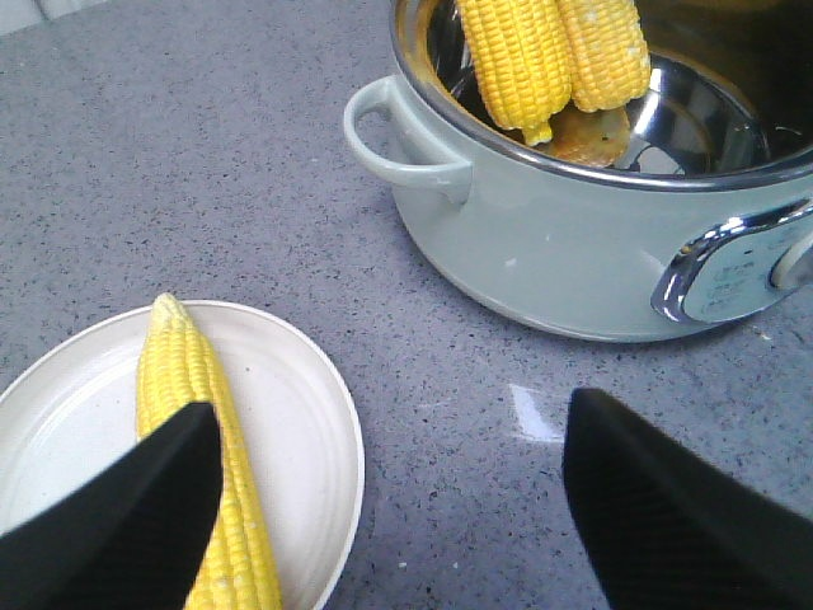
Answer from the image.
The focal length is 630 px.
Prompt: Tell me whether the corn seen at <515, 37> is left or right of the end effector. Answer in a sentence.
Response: To bring the tool in line with the corn seen at <515, 37>, nudge it right.

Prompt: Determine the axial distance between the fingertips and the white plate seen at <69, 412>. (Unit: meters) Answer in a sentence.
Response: The approach depth from the fingertips to the white plate seen at <69, 412> is about 0.189 m.

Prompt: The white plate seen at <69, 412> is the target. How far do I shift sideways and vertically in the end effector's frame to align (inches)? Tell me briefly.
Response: Shift 6.6 in to the left and 4.6 in down.

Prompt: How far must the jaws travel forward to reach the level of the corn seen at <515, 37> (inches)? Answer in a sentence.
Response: Counting only the direction the gripper points, the corn seen at <515, 37> is ahead of the jaw tips by 9.9 in.

